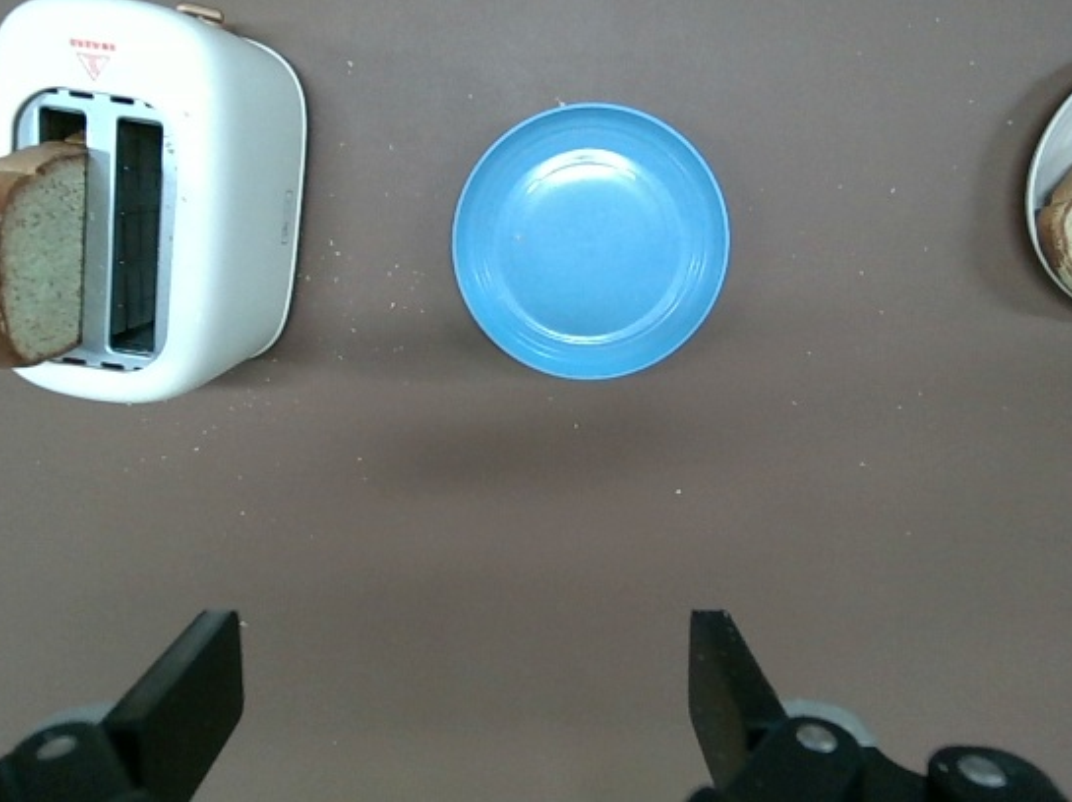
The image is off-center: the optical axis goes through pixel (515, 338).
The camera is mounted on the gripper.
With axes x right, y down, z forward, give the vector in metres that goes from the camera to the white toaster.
(-0.159, -0.083, 0.429)

